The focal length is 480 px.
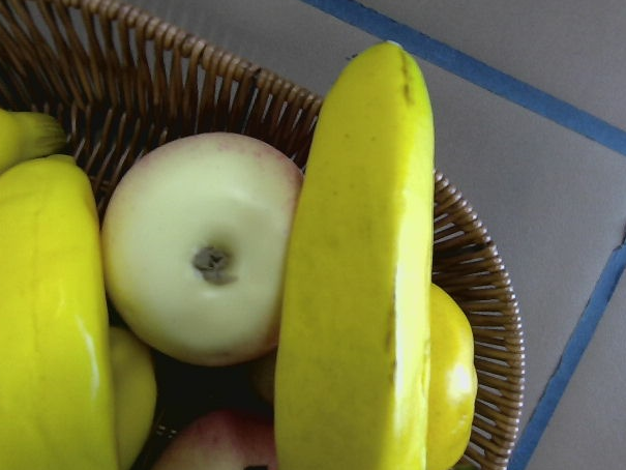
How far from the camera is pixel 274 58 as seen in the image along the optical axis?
8.28 inches

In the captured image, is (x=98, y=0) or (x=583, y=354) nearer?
(x=98, y=0)

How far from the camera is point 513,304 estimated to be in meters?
0.18

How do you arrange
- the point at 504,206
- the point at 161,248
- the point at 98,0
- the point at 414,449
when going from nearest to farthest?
the point at 414,449, the point at 161,248, the point at 98,0, the point at 504,206

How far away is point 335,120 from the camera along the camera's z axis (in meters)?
0.14

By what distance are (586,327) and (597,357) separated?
0.056 feet

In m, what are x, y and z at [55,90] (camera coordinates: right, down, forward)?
(-0.103, -0.058, 0.192)

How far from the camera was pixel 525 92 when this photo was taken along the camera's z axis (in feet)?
0.71

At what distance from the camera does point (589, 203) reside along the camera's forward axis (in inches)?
8.91

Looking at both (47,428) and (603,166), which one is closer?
(47,428)

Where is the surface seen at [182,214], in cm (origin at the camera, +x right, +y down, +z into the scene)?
(-3.8, -0.6, 14.0)

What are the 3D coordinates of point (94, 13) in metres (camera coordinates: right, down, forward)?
(-0.074, -0.075, 0.162)

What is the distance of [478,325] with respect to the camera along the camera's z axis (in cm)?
19.5

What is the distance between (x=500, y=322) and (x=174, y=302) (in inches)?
4.90

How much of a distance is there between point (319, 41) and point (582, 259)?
0.528 ft

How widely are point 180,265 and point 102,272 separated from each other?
0.03 metres

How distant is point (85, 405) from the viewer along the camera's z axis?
0.13 meters

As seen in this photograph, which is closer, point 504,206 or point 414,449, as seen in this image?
point 414,449

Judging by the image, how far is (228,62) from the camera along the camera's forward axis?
0.16m

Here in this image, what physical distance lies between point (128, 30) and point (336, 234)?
108mm

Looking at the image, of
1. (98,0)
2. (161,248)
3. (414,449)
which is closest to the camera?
(414,449)

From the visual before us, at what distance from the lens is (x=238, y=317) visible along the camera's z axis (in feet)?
0.47
